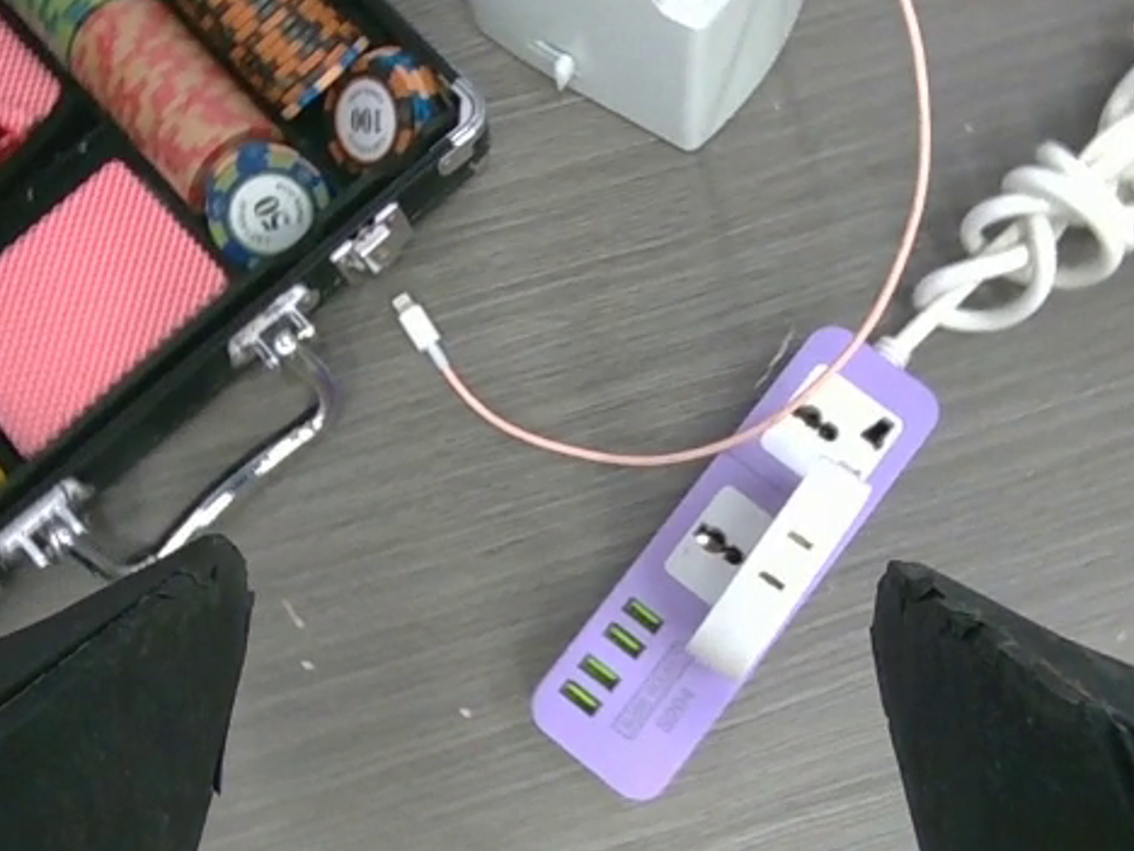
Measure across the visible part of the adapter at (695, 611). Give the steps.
Physical size ≈ 15.7 cm
Opposite edges: (583, 762), (885, 359)
Size in pixels = √((885 − 583)² + (762 − 359)²) = 504 px
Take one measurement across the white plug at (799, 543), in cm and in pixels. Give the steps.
Physical size ≈ 6.1 cm
Opposite edges: (713, 669), (848, 474)
Size in pixels = √((848 − 713)² + (669 − 474)²) = 237 px
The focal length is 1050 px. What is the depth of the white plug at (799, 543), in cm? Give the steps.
Depth = focal length × physical size ÷ size in pixels = 1050 × 6.1 ÷ 237 = 27.0 cm
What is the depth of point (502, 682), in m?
0.349
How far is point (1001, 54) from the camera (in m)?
0.382
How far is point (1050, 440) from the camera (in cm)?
35.7
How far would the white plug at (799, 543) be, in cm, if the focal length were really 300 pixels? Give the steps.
Depth = focal length × physical size ÷ size in pixels = 300 × 6.1 ÷ 237 = 7.7 cm
